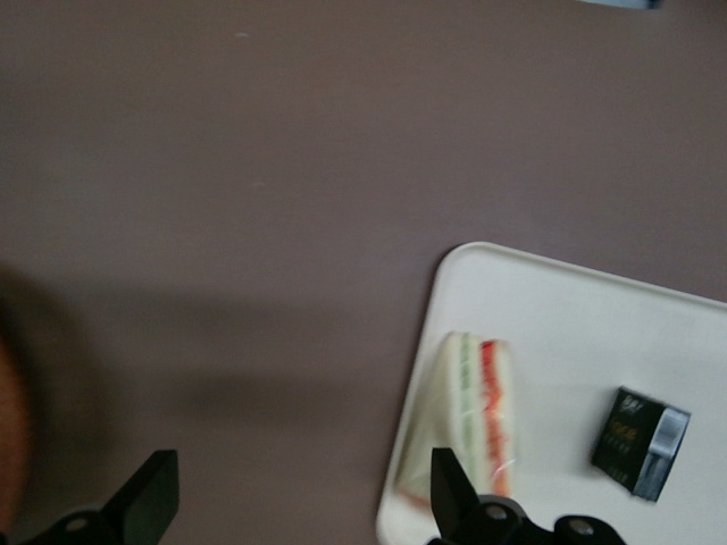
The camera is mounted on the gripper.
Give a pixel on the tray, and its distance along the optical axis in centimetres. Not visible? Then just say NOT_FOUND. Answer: (569, 330), 37.4 cm
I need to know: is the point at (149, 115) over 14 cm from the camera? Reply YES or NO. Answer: YES
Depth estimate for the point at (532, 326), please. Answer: Around 37.1 cm
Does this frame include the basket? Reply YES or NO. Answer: NO
